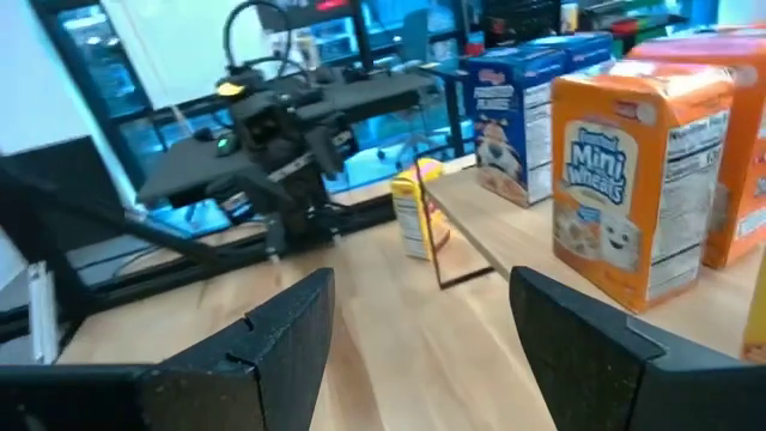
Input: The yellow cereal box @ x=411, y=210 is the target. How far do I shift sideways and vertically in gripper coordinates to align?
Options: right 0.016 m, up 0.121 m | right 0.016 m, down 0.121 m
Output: right 0.016 m, down 0.121 m
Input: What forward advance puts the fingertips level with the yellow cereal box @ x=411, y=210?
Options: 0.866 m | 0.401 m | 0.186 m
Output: 0.401 m
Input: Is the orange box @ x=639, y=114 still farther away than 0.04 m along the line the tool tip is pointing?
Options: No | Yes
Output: Yes
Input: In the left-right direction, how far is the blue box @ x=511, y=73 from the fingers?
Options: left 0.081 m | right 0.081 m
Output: right 0.081 m
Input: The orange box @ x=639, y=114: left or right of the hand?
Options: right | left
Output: right
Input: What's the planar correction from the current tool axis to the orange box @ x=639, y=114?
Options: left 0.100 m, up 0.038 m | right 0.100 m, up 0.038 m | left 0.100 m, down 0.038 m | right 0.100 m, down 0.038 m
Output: right 0.100 m, up 0.038 m
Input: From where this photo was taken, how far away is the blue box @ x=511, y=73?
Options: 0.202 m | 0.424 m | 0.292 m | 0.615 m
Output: 0.292 m
